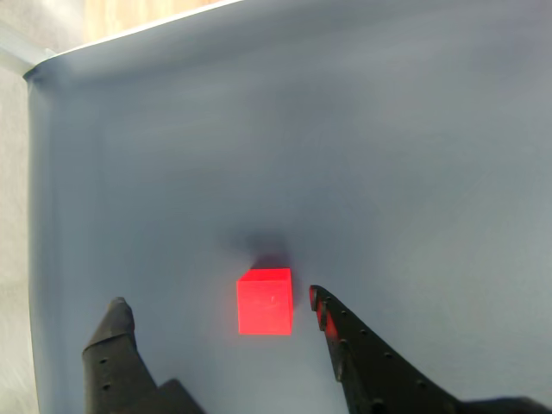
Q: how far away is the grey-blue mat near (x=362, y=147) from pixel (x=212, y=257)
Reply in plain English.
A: From pixel (x=212, y=257) to the grey-blue mat near (x=362, y=147) it is 14.0 cm.
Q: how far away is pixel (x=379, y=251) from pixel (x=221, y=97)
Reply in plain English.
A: From pixel (x=221, y=97) to pixel (x=379, y=251) it is 16.6 cm.
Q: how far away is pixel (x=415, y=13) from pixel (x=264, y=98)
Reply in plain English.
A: From pixel (x=264, y=98) to pixel (x=415, y=13) it is 12.2 cm.
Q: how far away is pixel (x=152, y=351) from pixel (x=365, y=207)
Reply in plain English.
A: From pixel (x=365, y=207) to pixel (x=152, y=351) it is 20.1 cm.
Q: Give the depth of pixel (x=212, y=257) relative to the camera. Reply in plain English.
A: Pixel (x=212, y=257) lies at roughly 16.7 cm from the camera.
